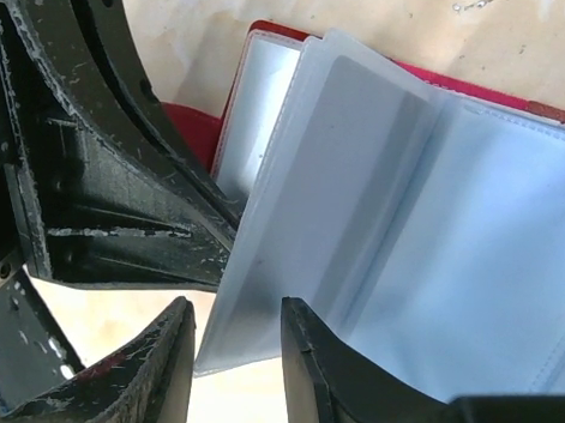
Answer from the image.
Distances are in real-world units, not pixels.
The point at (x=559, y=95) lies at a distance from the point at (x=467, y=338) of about 74 mm.
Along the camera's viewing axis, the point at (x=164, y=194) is 164 mm out.
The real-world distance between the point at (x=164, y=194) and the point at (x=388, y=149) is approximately 70 mm.
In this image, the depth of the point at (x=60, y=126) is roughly 161 mm.
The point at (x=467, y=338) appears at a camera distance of 151 mm.
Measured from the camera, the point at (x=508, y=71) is 159 mm away.
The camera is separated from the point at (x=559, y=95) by 152 mm.
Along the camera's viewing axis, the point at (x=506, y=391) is 146 mm out.
